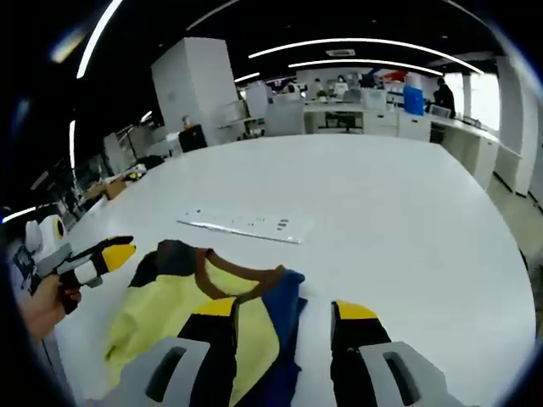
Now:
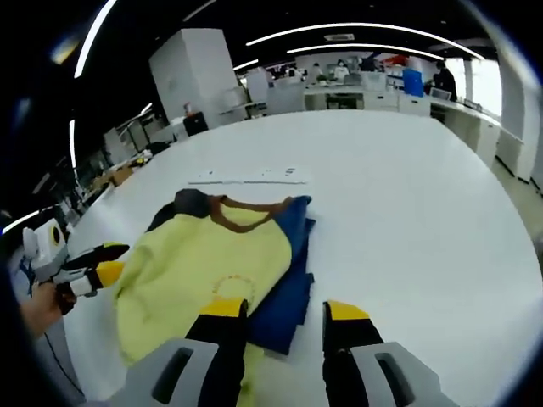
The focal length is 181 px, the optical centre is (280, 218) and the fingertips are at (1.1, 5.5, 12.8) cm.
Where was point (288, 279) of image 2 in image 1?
[275, 369]
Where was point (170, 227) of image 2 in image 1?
[152, 292]
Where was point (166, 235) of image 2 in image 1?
[149, 302]
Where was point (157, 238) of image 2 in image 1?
[139, 305]
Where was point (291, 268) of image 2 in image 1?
[278, 358]
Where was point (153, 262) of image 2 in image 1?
[138, 332]
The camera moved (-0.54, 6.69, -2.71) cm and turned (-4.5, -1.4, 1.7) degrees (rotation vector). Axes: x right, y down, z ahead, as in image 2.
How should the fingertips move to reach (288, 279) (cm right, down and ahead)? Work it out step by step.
Match in image 1: (275, 369)
Lens distortion: too large to triangulate
Depth ≈ 14.8 cm
Right of the camera ≈ 0.7 cm
Down from the camera ≈ 5.2 cm
From the fingertips = (right, down, depth) - fingertips = (0.7, 5.2, 14.8) - (1.1, 5.5, 12.8) = (-0.4, -0.3, 2.0) cm
Between the fingers? no
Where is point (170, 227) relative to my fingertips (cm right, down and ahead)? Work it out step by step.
Match in image 1: (152, 292)
Lens distortion: too large to triangulate
Depth ≈ 19.8 cm
Right of the camera ≈ -14.1 cm
Down from the camera ≈ 1.1 cm
From the fingertips = (right, down, depth) - fingertips = (-14.1, 1.1, 19.8) - (1.1, 5.5, 12.8) = (-15.2, -4.4, 7.0) cm
Between the fingers? no
